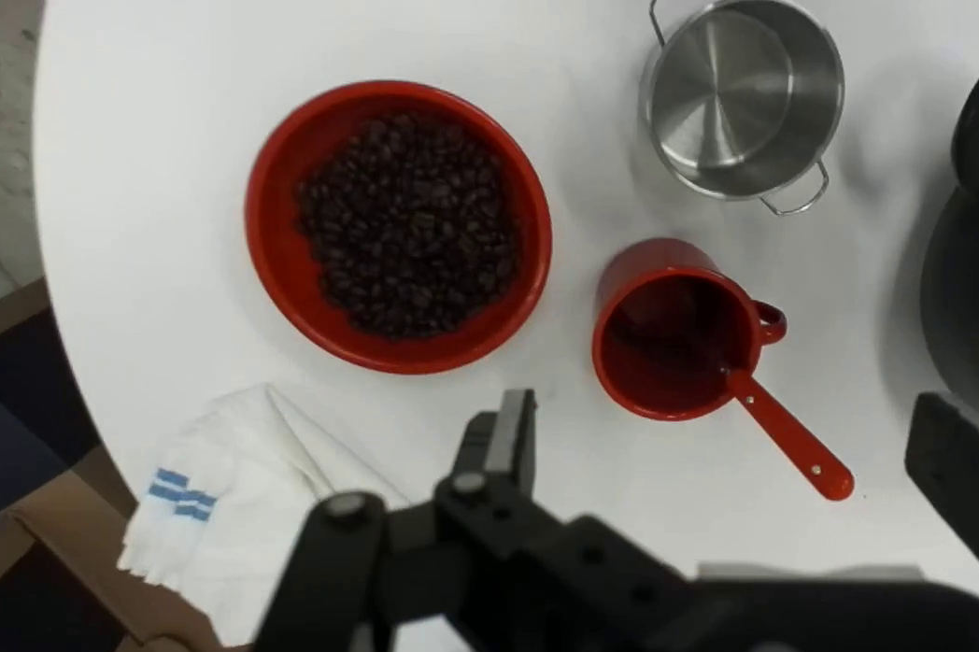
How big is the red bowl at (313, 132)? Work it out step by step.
Real size ≈ 15.9 cm
Edges: (247, 227), (550, 227)
Size in the image = 550 − 247 = 303 px
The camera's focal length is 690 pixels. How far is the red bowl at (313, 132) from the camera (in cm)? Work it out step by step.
Depth = focal length × real size / size in the image = 690 × 15.9 / 303 = 36.2 cm
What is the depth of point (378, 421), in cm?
47.3
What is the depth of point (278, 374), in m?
0.456
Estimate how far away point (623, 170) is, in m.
0.407
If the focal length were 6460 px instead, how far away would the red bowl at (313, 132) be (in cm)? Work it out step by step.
Depth = focal length × real size / size in the image = 6460 × 15.9 / 303 = 339.0 cm
